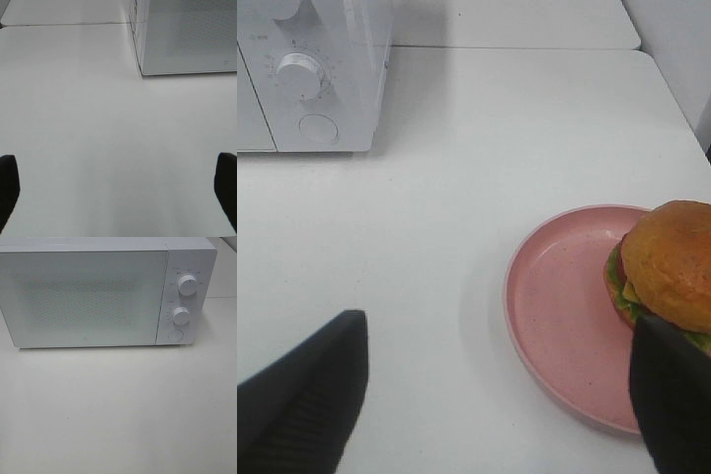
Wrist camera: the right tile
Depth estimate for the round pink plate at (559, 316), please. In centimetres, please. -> 40.4 centimetres
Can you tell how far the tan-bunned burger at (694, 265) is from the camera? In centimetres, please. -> 32.2 centimetres
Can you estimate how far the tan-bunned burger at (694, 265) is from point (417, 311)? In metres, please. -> 0.218 metres
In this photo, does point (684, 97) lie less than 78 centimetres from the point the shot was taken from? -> yes
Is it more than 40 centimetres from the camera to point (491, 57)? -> yes
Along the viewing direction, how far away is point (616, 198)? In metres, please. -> 0.494 metres
